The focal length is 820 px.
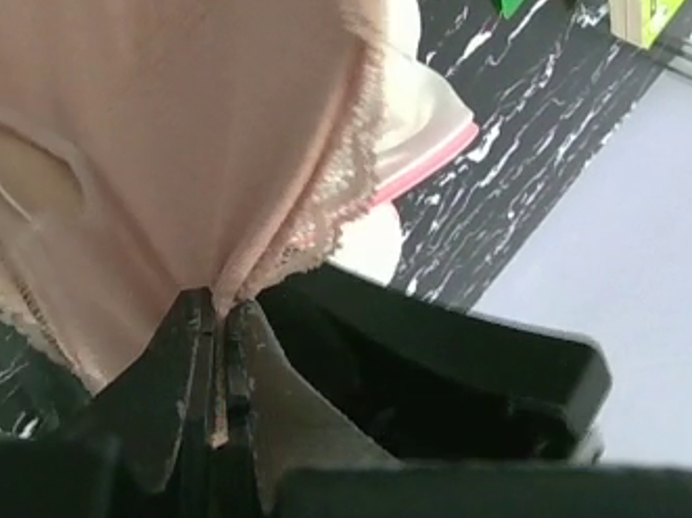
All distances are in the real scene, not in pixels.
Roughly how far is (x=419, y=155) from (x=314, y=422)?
222 millimetres

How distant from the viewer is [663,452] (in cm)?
86.5

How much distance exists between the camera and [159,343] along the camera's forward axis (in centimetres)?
11.6

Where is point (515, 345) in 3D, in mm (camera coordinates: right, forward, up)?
(35, 178, -18)

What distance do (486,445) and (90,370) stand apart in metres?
0.08

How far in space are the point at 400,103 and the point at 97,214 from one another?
183 millimetres

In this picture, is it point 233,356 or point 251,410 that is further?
point 233,356

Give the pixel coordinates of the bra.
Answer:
(149, 76)

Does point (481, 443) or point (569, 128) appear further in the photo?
point (569, 128)

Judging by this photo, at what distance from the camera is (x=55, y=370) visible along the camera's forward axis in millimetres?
395

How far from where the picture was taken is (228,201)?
0.14 metres

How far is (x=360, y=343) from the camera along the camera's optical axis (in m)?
0.18

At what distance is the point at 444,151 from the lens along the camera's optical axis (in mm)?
313

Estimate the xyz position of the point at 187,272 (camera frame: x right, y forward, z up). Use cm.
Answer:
(-3.0, 14.9, -0.2)

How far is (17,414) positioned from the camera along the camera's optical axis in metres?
0.39

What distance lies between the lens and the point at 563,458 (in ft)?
0.55

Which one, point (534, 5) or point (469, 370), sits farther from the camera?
point (534, 5)
